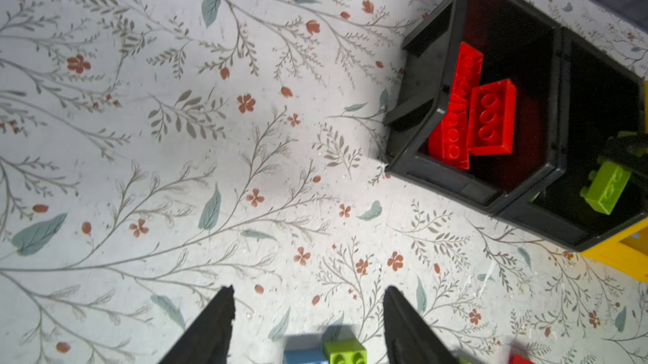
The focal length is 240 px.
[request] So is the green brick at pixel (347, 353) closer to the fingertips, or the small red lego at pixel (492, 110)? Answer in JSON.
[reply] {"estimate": "green brick"}
